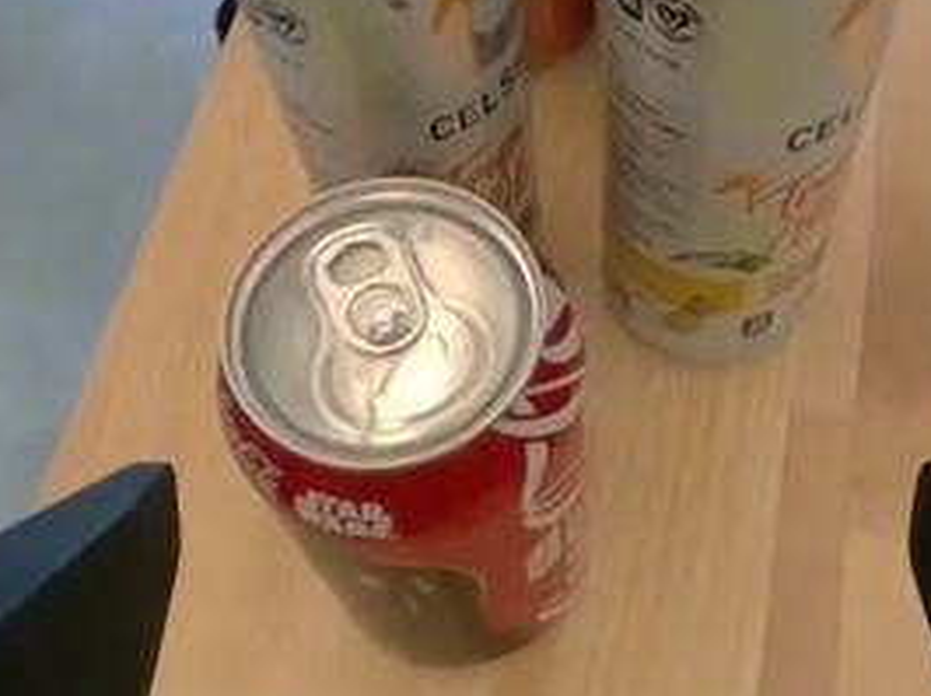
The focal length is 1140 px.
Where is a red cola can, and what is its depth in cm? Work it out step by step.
Location: (400, 428)
Edge pixels: (225, 417), (575, 417)
Apparent size = 575 - 225 = 350 px
Real size ≈ 5.7 cm
Distance = focal length · real size / apparent size = 1140 · 5.7 / 350 = 18.6 cm
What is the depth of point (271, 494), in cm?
19.0
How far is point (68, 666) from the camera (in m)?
0.083
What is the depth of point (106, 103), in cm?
172.0
